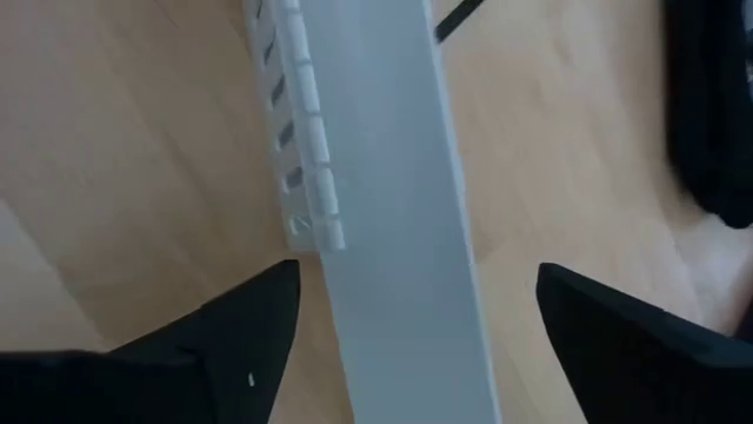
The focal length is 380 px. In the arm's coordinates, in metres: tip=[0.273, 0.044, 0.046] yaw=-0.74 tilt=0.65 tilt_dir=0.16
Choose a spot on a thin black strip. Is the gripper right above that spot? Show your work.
Thin black strip: pixel (453, 21)
Spot straight below the gripper: (348, 273)
Offset right in the picture: about 0.054 m
Offset up in the picture: about 0.126 m
Picture right, in the arm's axes = (cos(yaw), sin(yaw)) = (cos(-0.74), sin(-0.74)) = (0.738, -0.674)
Picture up, in the arm's axes = (-sin(yaw), cos(yaw)) = (0.674, 0.738)
Move = offset right * picture right + offset up * picture up = 0.054 * (0.738, -0.674) + 0.126 * (0.674, 0.738) = (0.125, 0.057) m
New position = tip + move = (0.273, 0.044) + (0.125, 0.057) = (0.398, 0.101) m
Distance to move = sqrt(0.125^2 + 0.057^2) = 0.137 m
Lined up (within 0.02 m)? 0.137 >= 0.02, so no
